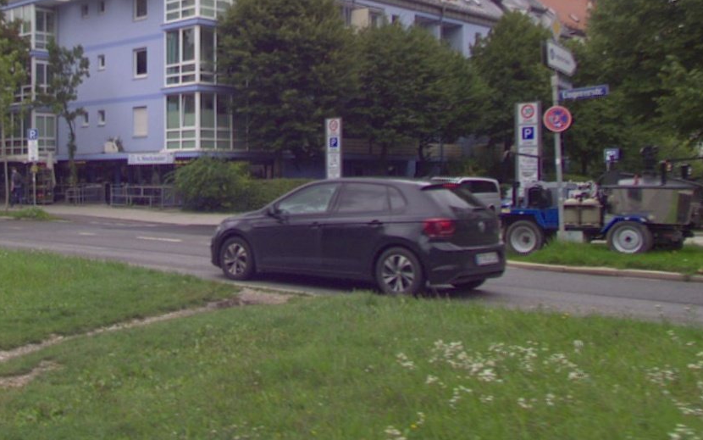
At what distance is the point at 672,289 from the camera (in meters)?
12.2

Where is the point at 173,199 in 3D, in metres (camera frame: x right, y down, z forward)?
(-7.66, -0.79, 36.01)

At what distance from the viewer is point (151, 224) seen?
29.4 metres

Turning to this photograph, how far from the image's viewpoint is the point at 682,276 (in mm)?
13752

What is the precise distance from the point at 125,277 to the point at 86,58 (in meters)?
33.9

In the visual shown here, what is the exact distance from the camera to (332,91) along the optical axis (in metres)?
35.4

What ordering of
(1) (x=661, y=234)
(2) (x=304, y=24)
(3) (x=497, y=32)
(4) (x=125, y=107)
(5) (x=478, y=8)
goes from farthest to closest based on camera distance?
(5) (x=478, y=8), (3) (x=497, y=32), (4) (x=125, y=107), (2) (x=304, y=24), (1) (x=661, y=234)

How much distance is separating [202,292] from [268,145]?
25.7 m

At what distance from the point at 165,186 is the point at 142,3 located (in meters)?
12.2

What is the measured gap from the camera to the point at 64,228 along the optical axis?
25.4 meters

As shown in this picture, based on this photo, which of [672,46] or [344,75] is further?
[344,75]

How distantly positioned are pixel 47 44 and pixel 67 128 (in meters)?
4.55

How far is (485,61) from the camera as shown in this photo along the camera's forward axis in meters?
50.0

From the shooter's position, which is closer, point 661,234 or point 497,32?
point 661,234

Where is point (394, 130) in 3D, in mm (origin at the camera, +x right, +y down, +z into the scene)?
(1920, -4269, 42366)

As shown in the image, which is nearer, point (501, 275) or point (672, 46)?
point (501, 275)

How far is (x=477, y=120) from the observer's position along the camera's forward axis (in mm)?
46216

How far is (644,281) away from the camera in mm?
13031

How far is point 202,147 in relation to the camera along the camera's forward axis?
116 ft

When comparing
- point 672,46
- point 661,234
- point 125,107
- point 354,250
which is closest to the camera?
point 354,250

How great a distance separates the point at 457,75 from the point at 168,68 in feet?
50.3

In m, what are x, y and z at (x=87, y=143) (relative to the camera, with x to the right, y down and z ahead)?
(-13.43, -3.73, 41.69)

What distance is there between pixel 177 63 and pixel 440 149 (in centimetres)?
2131
